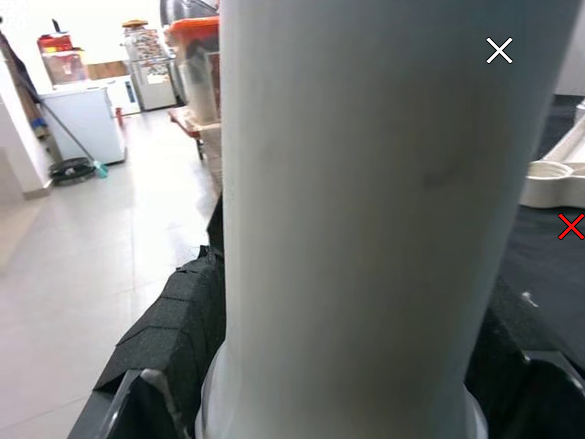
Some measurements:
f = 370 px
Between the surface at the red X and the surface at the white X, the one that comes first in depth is the surface at the white X.
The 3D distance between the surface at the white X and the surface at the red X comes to 401 mm.
